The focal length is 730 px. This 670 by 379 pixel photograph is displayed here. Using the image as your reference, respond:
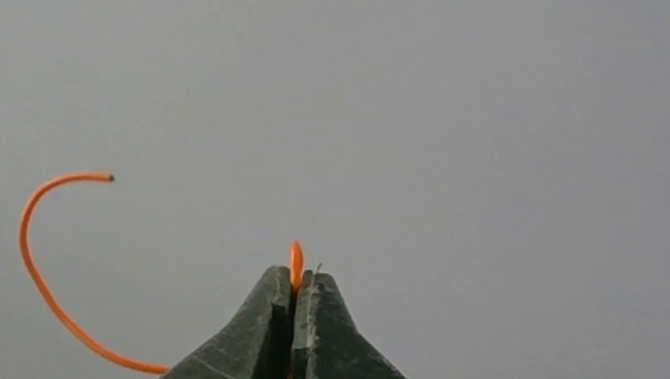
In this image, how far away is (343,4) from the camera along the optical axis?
0.68 m

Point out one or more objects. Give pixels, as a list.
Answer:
- orange cable (27, 259)

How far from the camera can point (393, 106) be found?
27.89 inches

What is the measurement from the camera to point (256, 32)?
69.1 centimetres

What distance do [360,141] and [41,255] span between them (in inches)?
14.42

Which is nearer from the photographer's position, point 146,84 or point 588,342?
point 146,84

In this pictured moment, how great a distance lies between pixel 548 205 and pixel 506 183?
0.05 metres

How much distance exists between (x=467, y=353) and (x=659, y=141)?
294 millimetres

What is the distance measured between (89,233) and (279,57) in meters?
0.28

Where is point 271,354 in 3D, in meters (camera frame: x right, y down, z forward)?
(-0.009, 0.023, 0.099)

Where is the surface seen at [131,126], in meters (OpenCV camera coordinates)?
(-0.204, -0.063, 0.728)

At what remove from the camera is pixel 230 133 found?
726mm

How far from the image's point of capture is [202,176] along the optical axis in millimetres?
742

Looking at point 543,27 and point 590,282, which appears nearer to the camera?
point 543,27

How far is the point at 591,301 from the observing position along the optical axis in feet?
2.51

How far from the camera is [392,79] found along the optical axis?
2.296ft

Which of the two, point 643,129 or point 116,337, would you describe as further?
point 116,337

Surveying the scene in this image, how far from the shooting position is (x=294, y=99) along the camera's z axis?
71.2 cm
